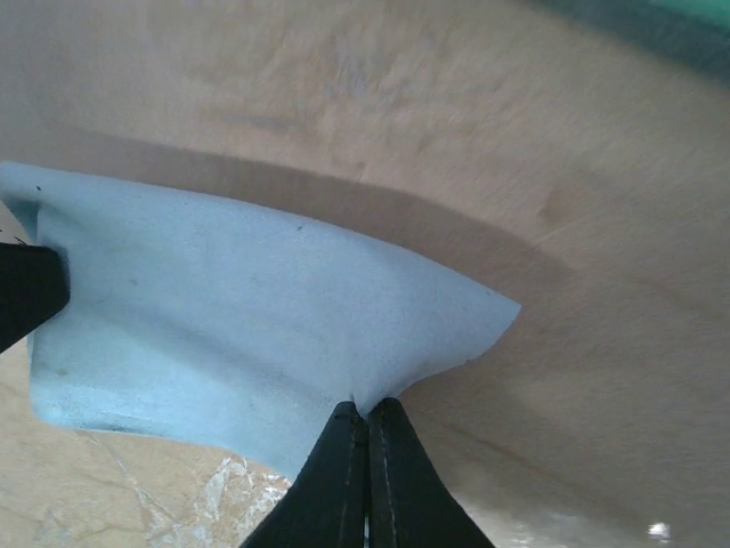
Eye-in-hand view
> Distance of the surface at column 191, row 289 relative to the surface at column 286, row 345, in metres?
The surface at column 286, row 345 and the surface at column 191, row 289 are 0.030 m apart.
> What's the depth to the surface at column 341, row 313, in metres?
The depth of the surface at column 341, row 313 is 0.100 m.
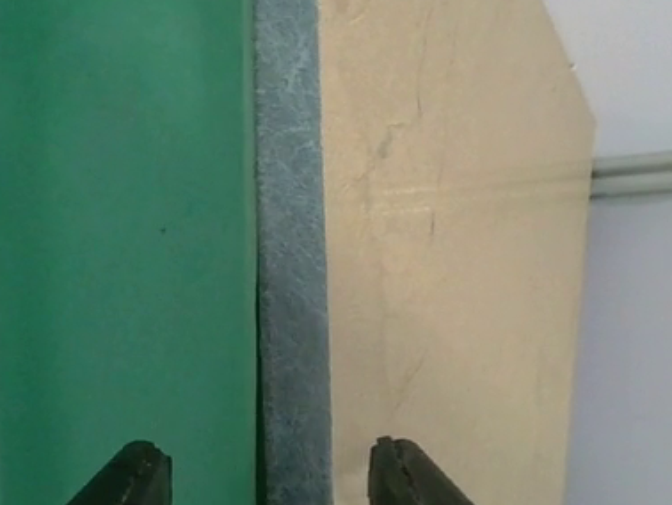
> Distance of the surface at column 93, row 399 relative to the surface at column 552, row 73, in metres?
The surface at column 552, row 73 and the surface at column 93, row 399 are 0.445 m apart.
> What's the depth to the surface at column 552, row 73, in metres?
The depth of the surface at column 552, row 73 is 0.494 m.
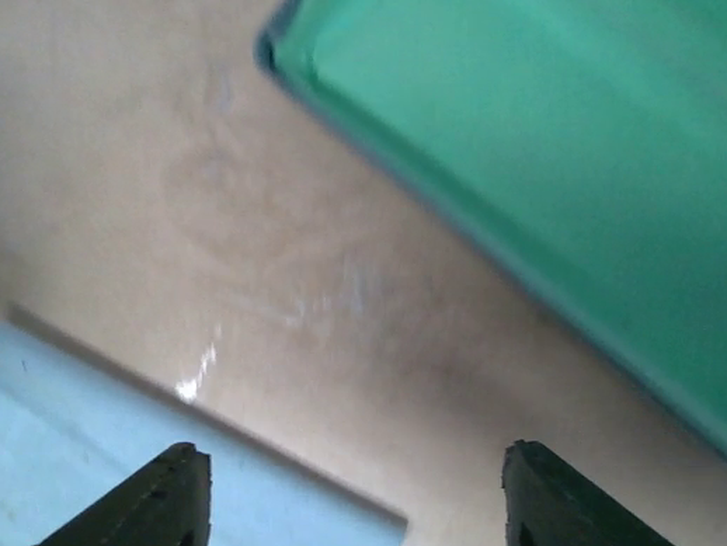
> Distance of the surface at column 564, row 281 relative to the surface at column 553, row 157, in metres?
The surface at column 553, row 157 and the surface at column 564, row 281 are 0.032 m apart.
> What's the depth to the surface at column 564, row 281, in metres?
The depth of the surface at column 564, row 281 is 0.139 m.
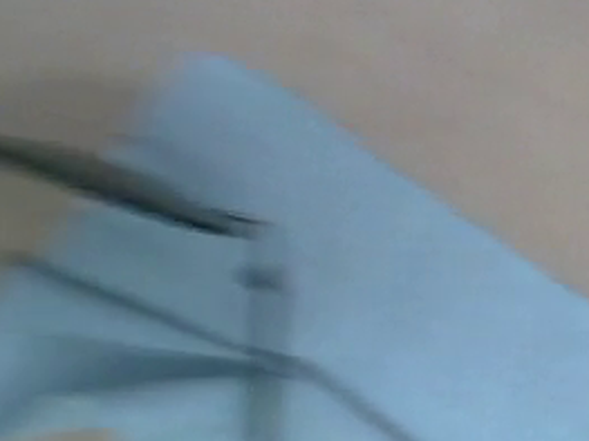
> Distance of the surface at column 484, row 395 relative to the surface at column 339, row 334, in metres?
The surface at column 339, row 334 and the surface at column 484, row 395 are 0.039 m apart.
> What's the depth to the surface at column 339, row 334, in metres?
The depth of the surface at column 339, row 334 is 0.197 m.
